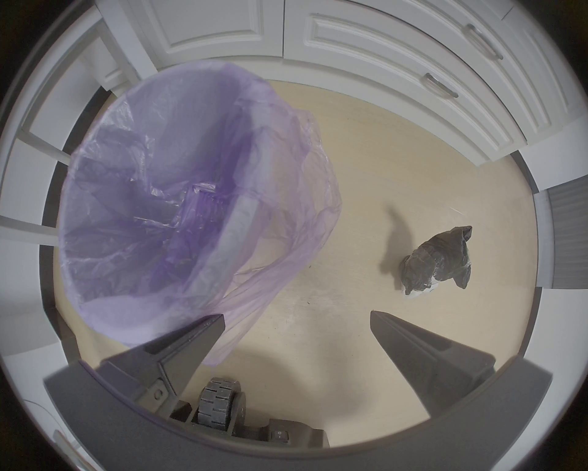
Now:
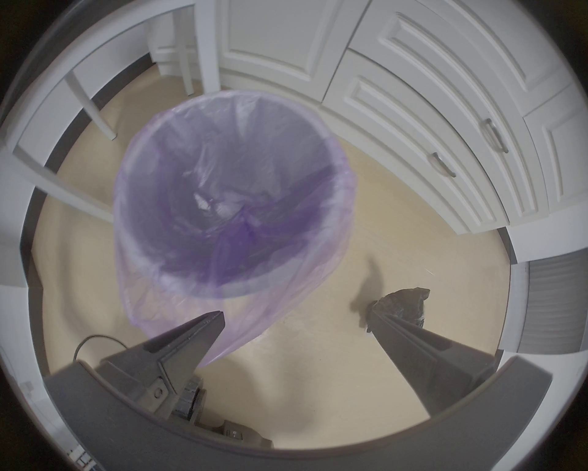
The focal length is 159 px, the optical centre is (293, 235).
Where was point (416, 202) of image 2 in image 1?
[424, 136]
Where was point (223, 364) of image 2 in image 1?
[255, 362]
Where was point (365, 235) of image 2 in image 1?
[377, 183]
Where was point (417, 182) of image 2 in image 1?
[419, 113]
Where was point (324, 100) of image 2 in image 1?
[284, 52]
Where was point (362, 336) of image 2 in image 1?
[401, 299]
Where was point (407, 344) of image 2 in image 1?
on the gripper
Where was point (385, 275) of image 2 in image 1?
[411, 224]
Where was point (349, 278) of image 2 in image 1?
[371, 236]
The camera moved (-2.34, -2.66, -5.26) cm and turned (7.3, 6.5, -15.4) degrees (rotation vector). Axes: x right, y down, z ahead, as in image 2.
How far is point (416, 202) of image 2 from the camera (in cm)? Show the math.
In image 1: (424, 136)
Lens distortion: too large to triangulate
Depth ~ 49.6 cm
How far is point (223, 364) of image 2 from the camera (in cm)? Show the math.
In image 1: (255, 362)
Lens distortion: too large to triangulate
Depth ~ 28.6 cm
